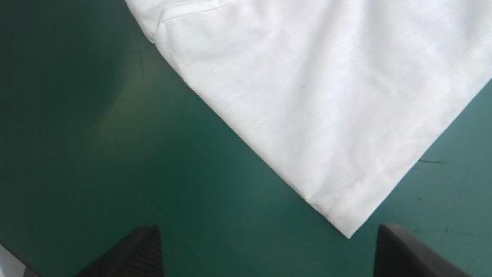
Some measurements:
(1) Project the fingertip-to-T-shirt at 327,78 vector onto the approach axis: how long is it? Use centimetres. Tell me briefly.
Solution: Around 17.2cm to go.
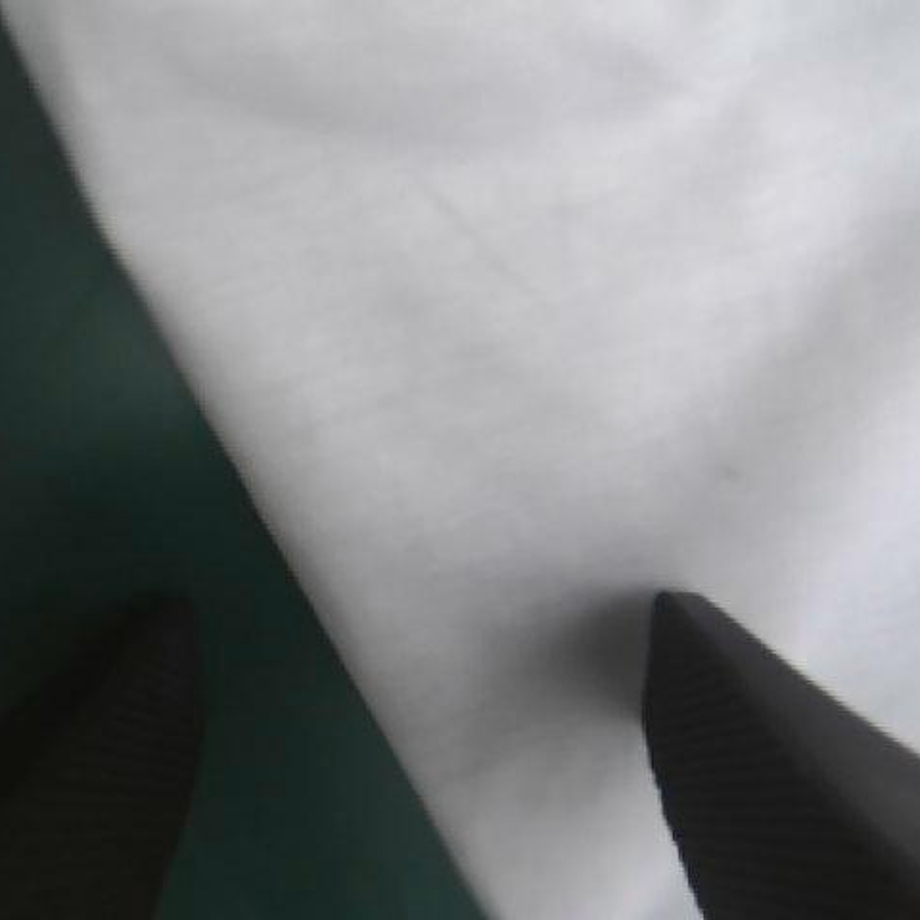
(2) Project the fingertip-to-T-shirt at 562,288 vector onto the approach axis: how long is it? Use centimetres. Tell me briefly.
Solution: Around 1.2cm to go.
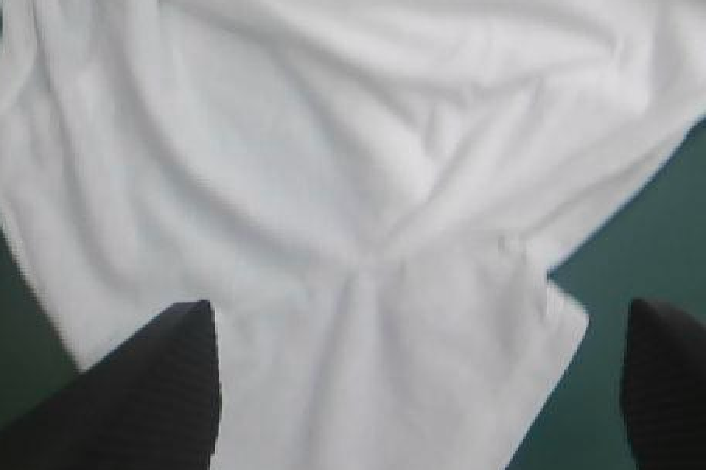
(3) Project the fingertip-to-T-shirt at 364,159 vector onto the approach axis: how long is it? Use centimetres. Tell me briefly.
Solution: Around 29.1cm to go.
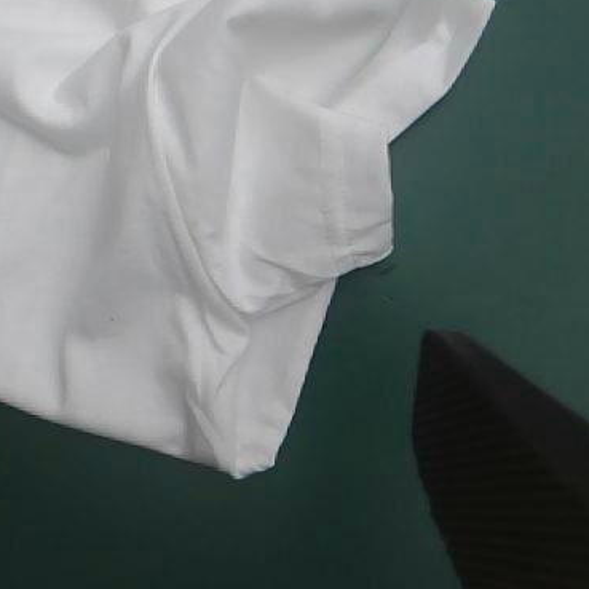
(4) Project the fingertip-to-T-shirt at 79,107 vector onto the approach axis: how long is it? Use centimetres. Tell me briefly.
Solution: Around 20.0cm to go.
